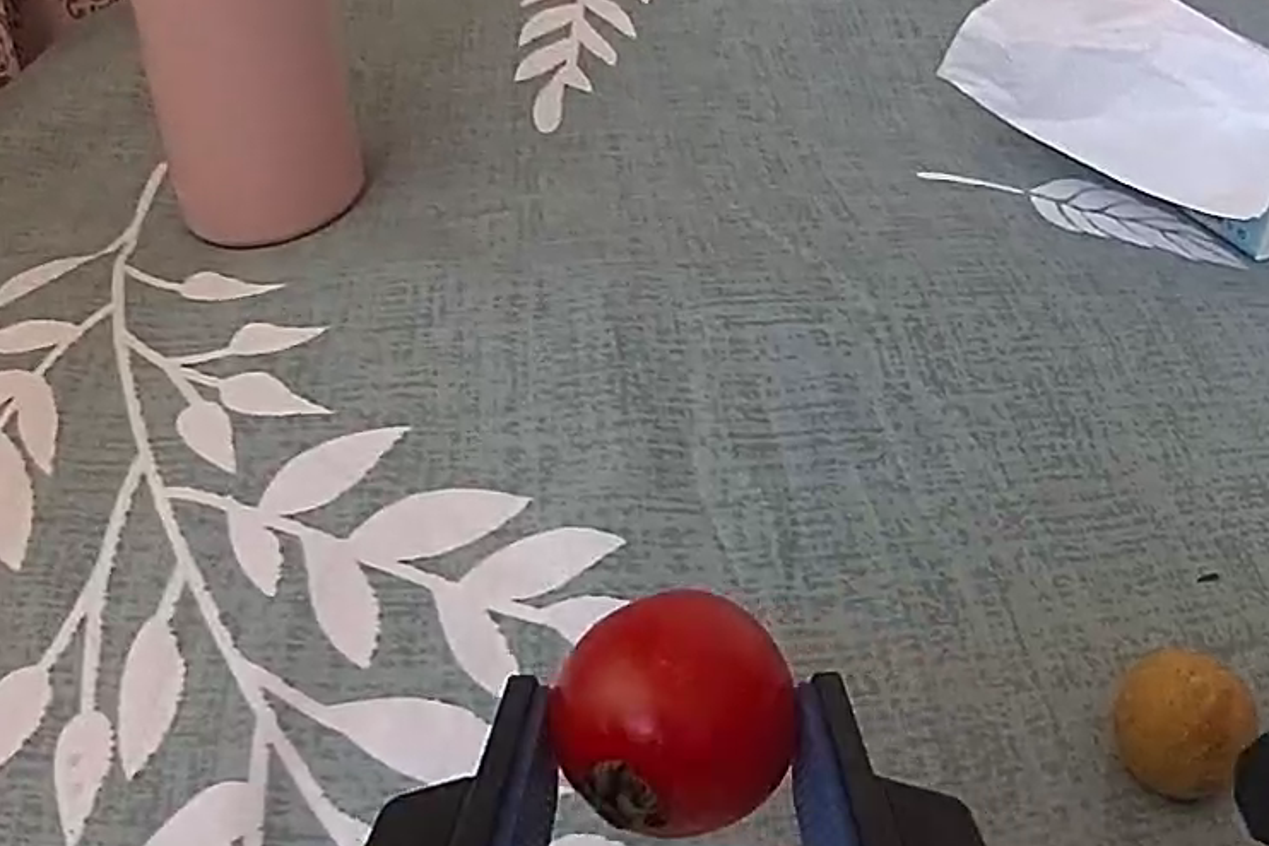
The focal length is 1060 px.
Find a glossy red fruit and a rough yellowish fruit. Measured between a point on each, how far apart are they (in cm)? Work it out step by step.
Glossy red fruit: pixel (679, 701), depth ≈ 11.1 cm
Rough yellowish fruit: pixel (1182, 710), depth ≈ 16.5 cm
Offset in the image plane ≈ 9.0 cm
Depth offset = 16.5 - 11.1 = 5.4 cm
Total distance = √(offset in the image plane² + depth offset²) = √(9.0² + 5.4²) = 10.5 cm
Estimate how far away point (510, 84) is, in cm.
38.3
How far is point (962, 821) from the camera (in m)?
0.10
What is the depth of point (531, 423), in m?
0.25
